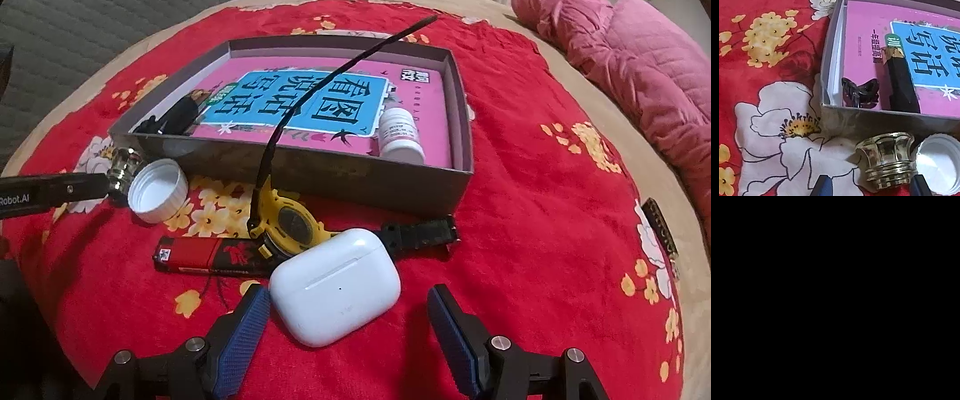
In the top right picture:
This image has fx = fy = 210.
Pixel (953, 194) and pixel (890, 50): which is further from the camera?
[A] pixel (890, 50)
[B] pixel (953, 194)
[A]
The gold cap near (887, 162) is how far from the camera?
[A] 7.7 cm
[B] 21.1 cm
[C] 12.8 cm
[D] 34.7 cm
[C]
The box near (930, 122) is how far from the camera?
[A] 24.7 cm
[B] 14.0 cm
[B]
